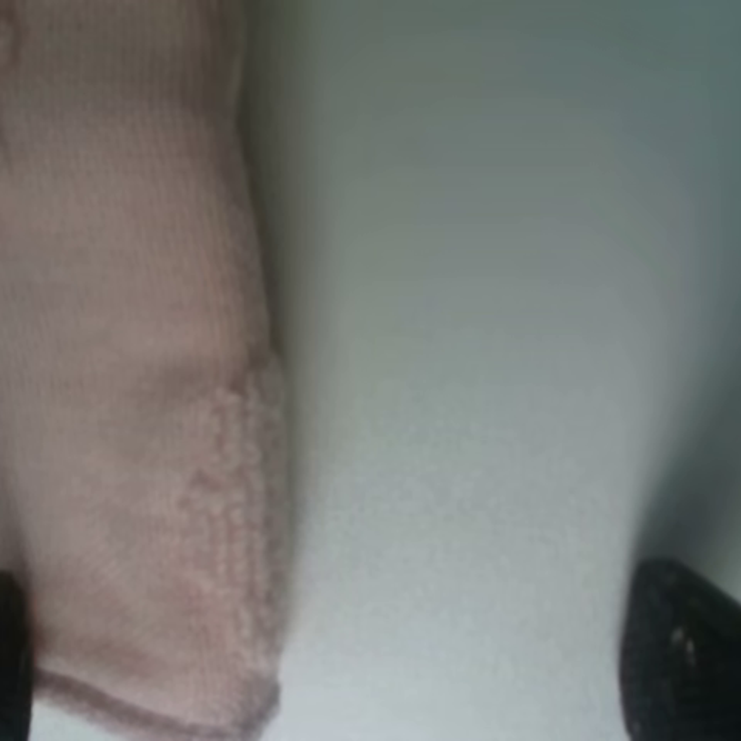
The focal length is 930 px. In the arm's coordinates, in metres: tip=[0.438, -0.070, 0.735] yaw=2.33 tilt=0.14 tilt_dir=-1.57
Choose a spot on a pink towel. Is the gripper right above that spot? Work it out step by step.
Pink towel: at (34, 385)
Going straight down, the gripper lands at: (318, 604)
Error right in the image ≈ -0.033 m
Error up in the image ≈ 0.032 m
Image right, in the arm's axes = (cos(yaw), sin(yaw)) = (cos(2.33), sin(2.33)) = (-0.688, 0.725)
Image up, in the arm's axes = (-sin(yaw), cos(yaw)) = (-0.725, -0.688)
Move = error right * image right + error up * image up = -0.033 * (-0.688, 0.725) + 0.032 * (-0.725, -0.688) = (0.000, -0.046) m
New position = tip + move = (0.438, -0.070) + (0.000, -0.046) = (0.438, -0.116) m
Distance to move = sqrt(0.000^2 + (-0.046)^2) = 0.046 m
Lined up (within 0.02 m)? 0.046 >= 0.02, so no
